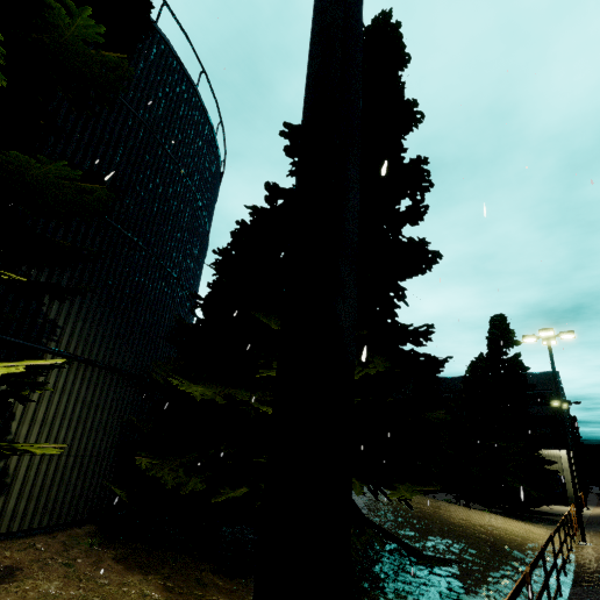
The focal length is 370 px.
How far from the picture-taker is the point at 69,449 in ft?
23.9

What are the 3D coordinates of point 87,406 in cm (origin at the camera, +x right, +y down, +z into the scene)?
(-436, 219, 775)

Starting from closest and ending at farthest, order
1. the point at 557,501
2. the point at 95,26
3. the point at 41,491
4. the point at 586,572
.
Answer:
the point at 95,26
the point at 41,491
the point at 586,572
the point at 557,501

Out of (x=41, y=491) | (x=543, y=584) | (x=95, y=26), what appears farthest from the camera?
(x=543, y=584)

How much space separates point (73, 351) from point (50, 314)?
2.80ft

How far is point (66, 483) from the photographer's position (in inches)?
284

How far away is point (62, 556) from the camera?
600 cm

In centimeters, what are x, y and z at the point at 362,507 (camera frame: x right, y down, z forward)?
(254, 839, 1486)

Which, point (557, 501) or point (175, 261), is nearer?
point (175, 261)

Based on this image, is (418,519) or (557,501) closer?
(418,519)

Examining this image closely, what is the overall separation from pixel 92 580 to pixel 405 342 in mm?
6927

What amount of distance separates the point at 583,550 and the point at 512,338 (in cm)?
1597

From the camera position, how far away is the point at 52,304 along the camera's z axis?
7.25 metres

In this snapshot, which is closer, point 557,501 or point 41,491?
point 41,491

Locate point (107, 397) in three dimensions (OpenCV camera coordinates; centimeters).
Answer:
(-420, 213, 824)

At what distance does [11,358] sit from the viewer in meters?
6.52

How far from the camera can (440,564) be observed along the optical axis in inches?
254

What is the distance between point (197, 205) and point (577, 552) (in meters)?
20.1

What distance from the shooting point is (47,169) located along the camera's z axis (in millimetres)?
3624

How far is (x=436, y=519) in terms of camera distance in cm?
1536

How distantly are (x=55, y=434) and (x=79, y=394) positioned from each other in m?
0.82

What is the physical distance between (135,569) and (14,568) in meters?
1.67

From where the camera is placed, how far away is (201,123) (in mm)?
12749
